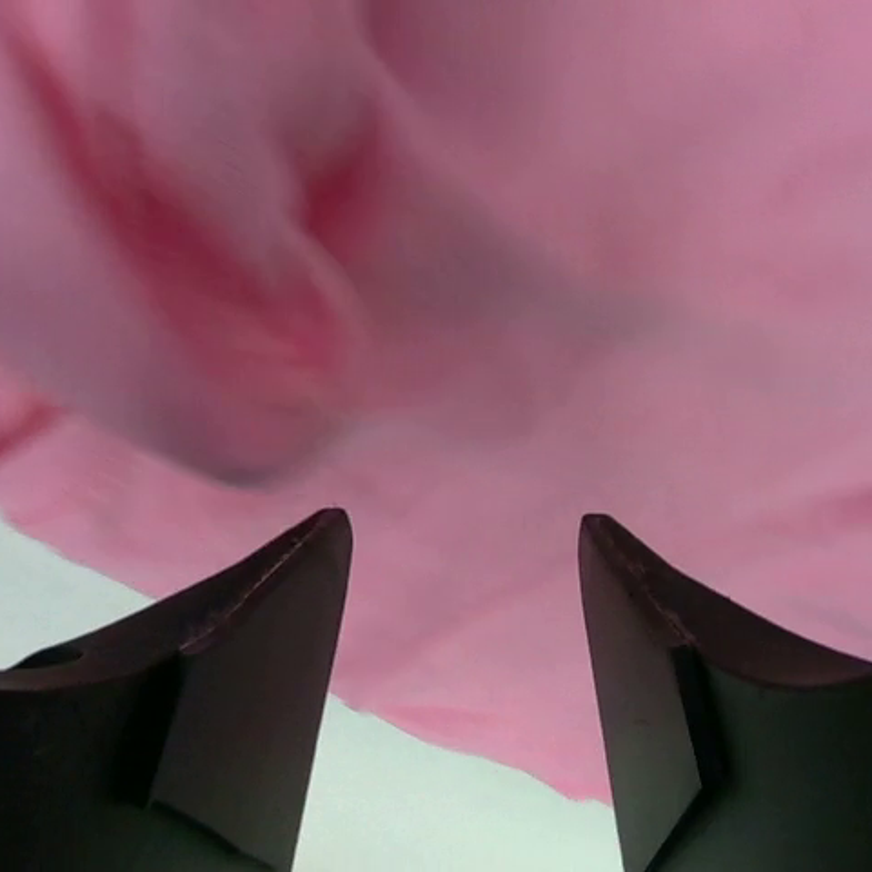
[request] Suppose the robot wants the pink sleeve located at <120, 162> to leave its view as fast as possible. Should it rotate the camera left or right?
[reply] right
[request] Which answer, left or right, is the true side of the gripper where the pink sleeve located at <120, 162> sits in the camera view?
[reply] left
